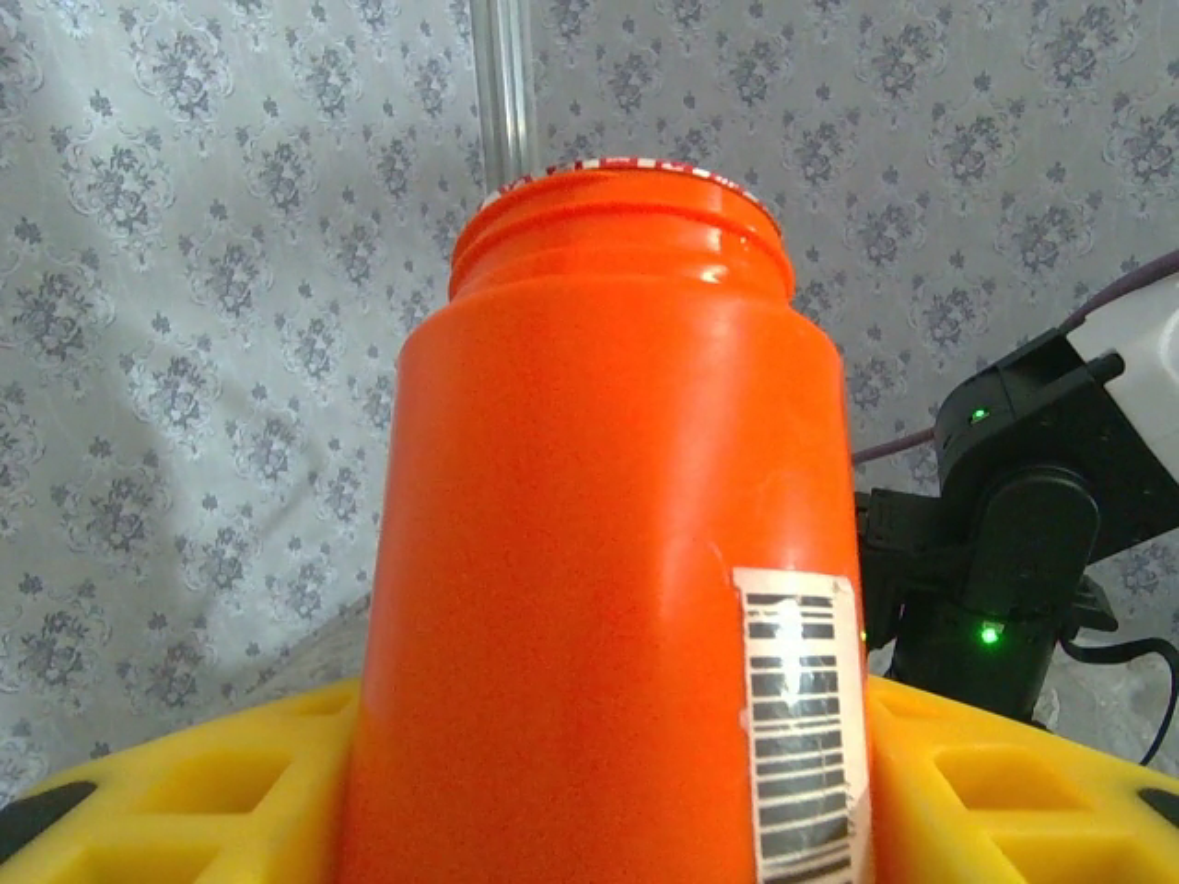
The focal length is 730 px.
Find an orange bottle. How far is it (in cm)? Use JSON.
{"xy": [619, 433], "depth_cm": 5.9}
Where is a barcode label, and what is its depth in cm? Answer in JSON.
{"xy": [804, 676], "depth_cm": 5.9}
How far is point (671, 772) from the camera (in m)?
0.052
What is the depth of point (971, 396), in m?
0.275
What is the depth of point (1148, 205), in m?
0.507
